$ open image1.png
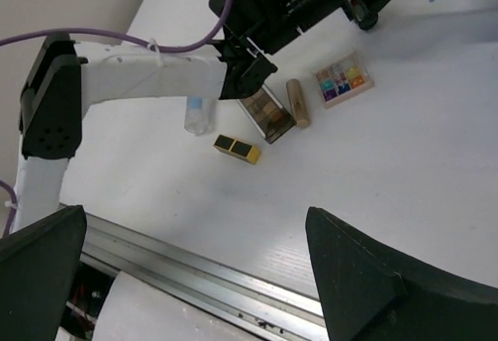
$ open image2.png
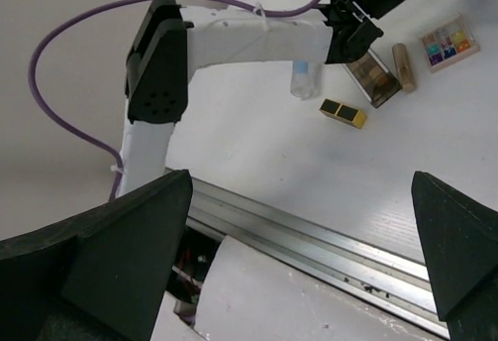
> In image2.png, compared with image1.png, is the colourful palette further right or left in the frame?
right
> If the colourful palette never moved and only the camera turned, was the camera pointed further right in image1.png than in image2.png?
yes
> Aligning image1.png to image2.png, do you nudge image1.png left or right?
right
